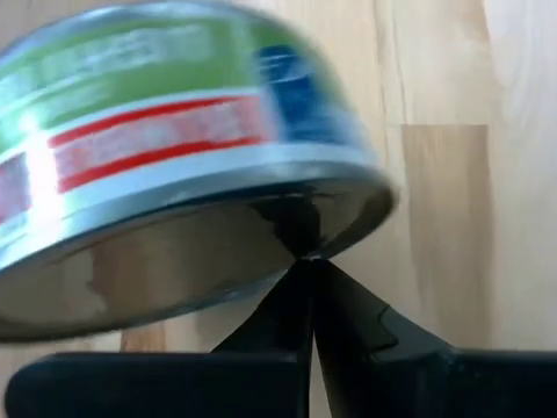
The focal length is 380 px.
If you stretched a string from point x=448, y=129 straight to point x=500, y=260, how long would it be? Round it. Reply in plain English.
The distance separating point x=448, y=129 and point x=500, y=260 is roughly 0.05 metres.
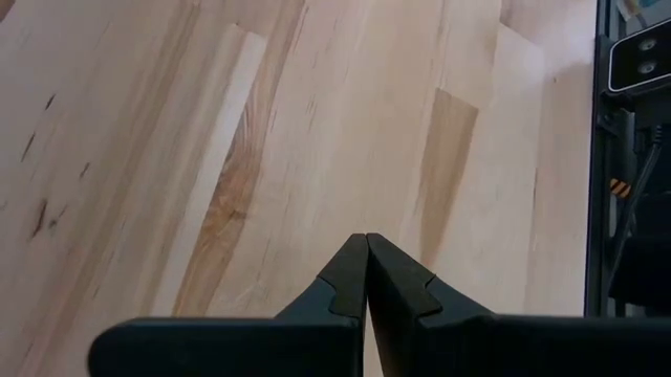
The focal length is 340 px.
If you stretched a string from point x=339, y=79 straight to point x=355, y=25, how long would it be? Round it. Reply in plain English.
The distance separating point x=339, y=79 and point x=355, y=25 is roughly 0.03 metres.
